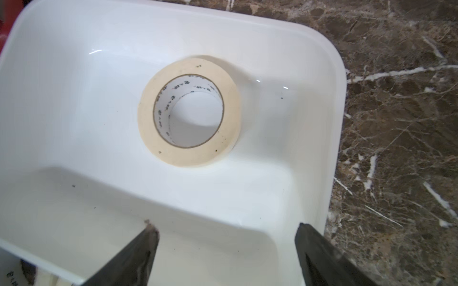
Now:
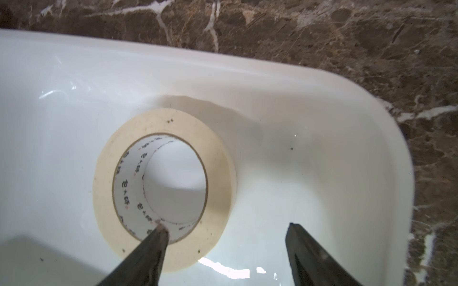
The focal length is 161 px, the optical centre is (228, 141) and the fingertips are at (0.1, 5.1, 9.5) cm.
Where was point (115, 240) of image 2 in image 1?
[153, 146]
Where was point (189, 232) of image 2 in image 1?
[209, 138]
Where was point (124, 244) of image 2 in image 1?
[160, 148]
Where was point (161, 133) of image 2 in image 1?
[192, 74]
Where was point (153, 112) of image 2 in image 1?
[186, 60]
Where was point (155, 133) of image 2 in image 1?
[187, 74]
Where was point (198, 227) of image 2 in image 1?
[216, 135]
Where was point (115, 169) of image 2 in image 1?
[156, 97]
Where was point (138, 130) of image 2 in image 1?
[175, 71]
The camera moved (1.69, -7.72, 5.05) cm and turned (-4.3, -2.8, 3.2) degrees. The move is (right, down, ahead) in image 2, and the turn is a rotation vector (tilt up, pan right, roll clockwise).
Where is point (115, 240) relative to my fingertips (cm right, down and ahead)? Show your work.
In image 1: (153, 146)
Lens distortion: small
Without the rotation = (153, 146) rotated by (4.3, 2.8, -3.2) degrees = (162, 138)
Shift in y = 138 - 240 = -102 px
Pixels from centre = 138 - 141 = -3 px
Depth = (focal length * move down - pixels from centre * move ahead) / shift = (161 * (-7.72) - (-3) * 5.05) / (-102) = (-1242.92 - (-15.15)) / (-102) = -1227.77 / (-102) = 12.0 cm
Right of the camera ~ -8.5 cm
Down from the camera ~ 6.9 cm
From the fingertips = (right, down, depth) - fingertips = (-8.5, 6.9, 12.0) - (0.1, 5.1, 9.5) = (-8.6, 1.8, 2.5) cm
Between the fingers? no
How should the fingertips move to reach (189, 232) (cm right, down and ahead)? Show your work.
In image 1: (209, 138)
Lens distortion: small
Without the rotation = (209, 138) rotated by (4.3, 2.8, -3.2) degrees = (216, 127)
Shift in y = 127 - 232 = -105 px
Pixels from centre = 127 - 141 = -14 px
Depth = (focal length * move down - pixels from centre * move ahead) / shift = (161 * (-7.72) - (-14) * 5.05) / (-105) = (-1242.92 - (-70.7)) / (-105) = -1172.22 / (-105) = 11.2 cm
Right of the camera ~ -2.7 cm
Down from the camera ~ 5.9 cm
From the fingertips = (right, down, depth) - fingertips = (-2.7, 5.9, 11.2) - (0.1, 5.1, 9.5) = (-2.8, 0.8, 1.7) cm
Between the fingers? maybe
